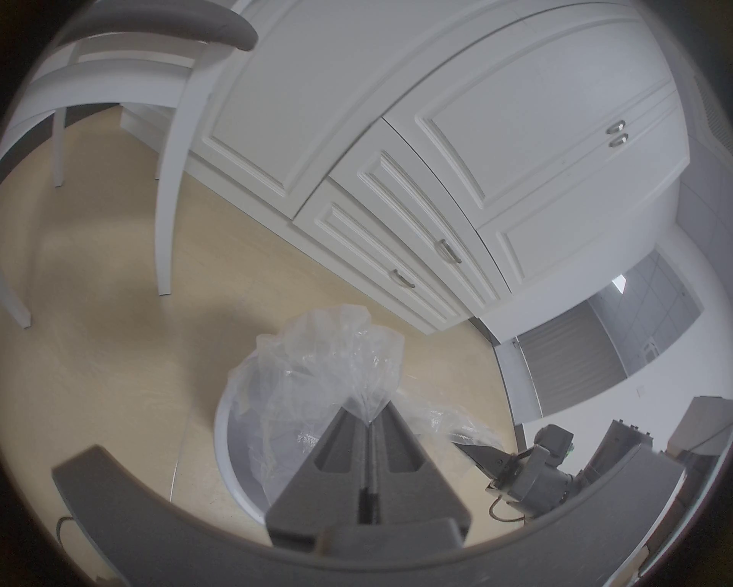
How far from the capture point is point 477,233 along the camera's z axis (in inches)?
20.88

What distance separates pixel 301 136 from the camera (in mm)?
370

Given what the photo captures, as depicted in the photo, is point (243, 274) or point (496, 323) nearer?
point (243, 274)

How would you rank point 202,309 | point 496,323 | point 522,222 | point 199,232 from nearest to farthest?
1. point 202,309
2. point 199,232
3. point 522,222
4. point 496,323

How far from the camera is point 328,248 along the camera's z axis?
61.4 cm

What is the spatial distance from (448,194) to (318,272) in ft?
1.478

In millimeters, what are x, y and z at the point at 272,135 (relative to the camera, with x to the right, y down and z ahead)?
(-226, -378, 364)

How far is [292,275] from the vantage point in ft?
1.822

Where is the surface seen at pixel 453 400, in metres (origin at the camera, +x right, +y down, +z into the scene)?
(0.426, 0.524, 0.856)

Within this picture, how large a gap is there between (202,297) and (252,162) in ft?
1.175

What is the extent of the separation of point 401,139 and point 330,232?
311 mm

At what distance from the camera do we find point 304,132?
14.29 inches

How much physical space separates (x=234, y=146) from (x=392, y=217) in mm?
462

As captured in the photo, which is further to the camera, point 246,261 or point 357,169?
point 246,261

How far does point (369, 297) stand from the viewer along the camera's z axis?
771mm

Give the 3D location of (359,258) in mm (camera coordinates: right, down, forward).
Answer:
(-25, -114, 623)

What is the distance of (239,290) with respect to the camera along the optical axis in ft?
1.370

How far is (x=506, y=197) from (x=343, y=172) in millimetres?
436

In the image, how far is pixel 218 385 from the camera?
295 millimetres

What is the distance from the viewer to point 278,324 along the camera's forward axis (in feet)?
1.490

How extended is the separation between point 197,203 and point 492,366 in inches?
91.66

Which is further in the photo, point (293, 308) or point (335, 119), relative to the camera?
point (293, 308)

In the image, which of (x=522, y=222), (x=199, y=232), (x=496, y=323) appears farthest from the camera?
(x=496, y=323)
